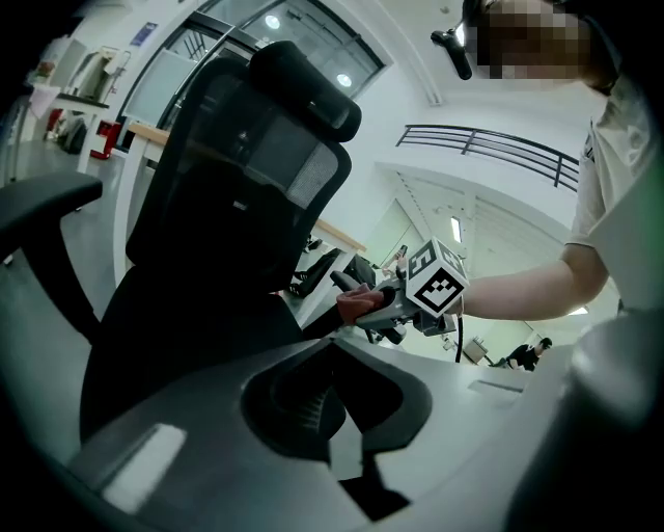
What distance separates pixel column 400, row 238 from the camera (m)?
About 5.06m.

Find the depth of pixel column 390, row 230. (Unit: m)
About 4.57m.

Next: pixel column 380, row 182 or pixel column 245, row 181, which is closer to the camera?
Pixel column 245, row 181.

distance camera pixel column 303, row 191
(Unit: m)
About 0.44m.

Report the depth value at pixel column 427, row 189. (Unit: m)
About 3.07m.

